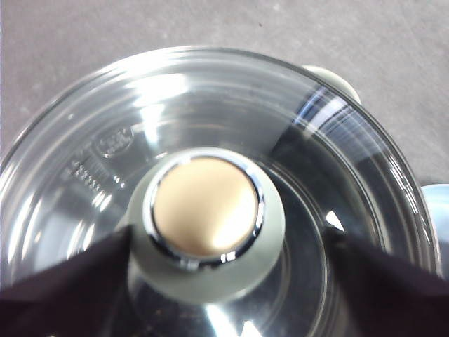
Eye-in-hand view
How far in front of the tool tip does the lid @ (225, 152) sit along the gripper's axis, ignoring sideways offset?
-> 1.3 centimeters
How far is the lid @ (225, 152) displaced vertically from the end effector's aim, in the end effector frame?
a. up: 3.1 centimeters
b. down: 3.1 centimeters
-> a
